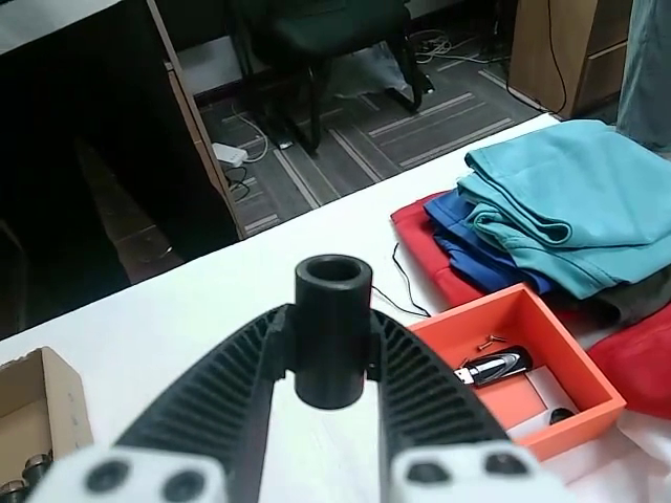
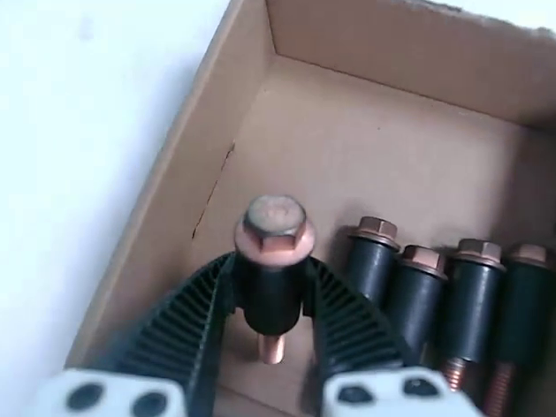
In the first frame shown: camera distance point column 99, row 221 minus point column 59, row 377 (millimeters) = 672
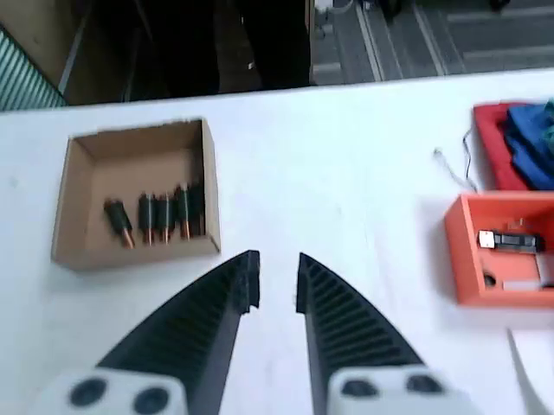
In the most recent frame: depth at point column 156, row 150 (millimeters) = 468
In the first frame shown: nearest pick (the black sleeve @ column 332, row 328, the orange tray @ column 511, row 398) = black sleeve
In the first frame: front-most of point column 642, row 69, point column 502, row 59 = point column 642, row 69
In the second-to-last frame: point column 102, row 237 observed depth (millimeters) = 186
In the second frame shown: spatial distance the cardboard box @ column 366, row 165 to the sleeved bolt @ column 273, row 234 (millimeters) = 97
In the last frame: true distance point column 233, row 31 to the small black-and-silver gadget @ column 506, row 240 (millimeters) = 1204
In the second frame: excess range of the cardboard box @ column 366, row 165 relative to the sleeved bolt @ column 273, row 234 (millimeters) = 83
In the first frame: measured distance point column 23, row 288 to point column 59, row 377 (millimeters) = 1601
